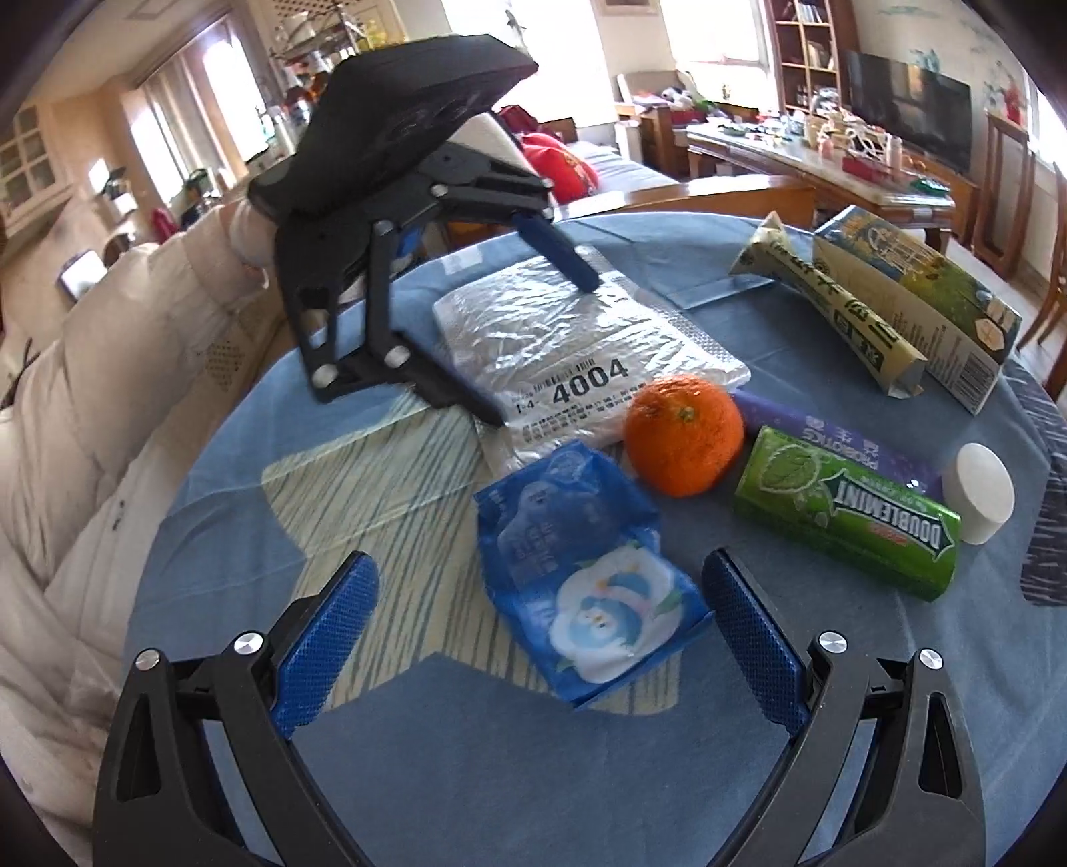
With y pointing up, when moving the mouse from the purple packet at (757, 411) to the blue wrapper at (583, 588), is the vertical offset positive or negative?
negative
With image rows numbered from the top starting at zero, is the row number of the blue wrapper larger than that of the purple packet at (757, 411)?
yes
Suppose a straight sweep across the picture passes the blue wrapper and then the purple packet at (757, 411). Does it end on the right or left side?
right
If the arm picks up objects in order from the right of the image to the left, which does it grab first, the green gum pack or the blue wrapper?
the green gum pack
